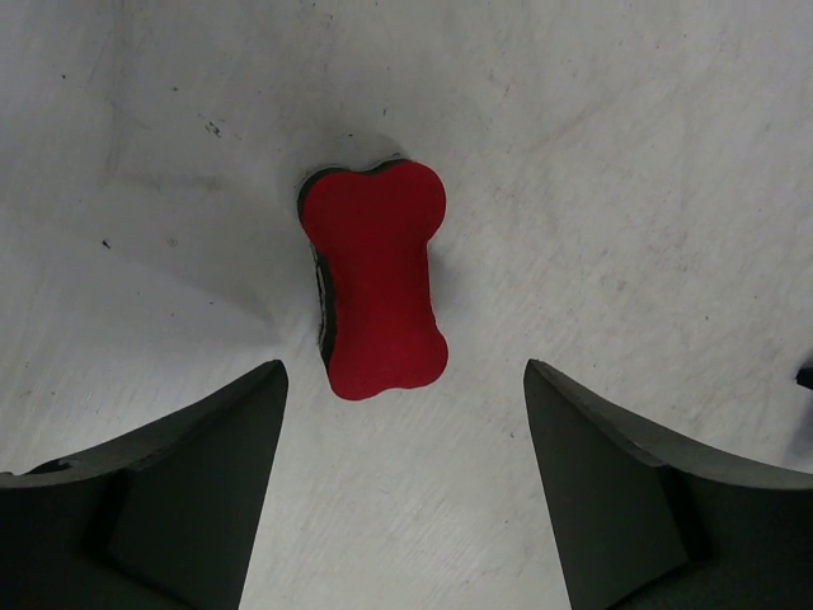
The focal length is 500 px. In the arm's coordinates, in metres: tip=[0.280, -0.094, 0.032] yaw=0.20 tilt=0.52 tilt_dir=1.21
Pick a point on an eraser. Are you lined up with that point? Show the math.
Eraser: pixel (377, 281)
Spot straight below the gripper: (398, 359)
Gap right in the picture ≈ -0.006 m
Gap up in the picture ≈ 0.028 m
Picture right, in the arm's axes = (cos(yaw), sin(yaw)) = (cos(0.20), sin(0.20)) = (0.980, 0.199)
Picture up, in the arm's axes = (-sin(yaw), cos(yaw)) = (-0.199, 0.980)
Move = gap right × picture right + gap up × picture up = -0.006 × (0.980, 0.199) + 0.028 × (-0.199, 0.980) = (-0.011, 0.026) m
Goal = tip + move = (0.280, -0.094) + (-0.011, 0.026) = (0.269, -0.068) m
Length of the move = √((-0.011)² + 0.026²) = 0.028 m
Lined up (within 0.02 m)? 0.028 ≥ 0.02, so no
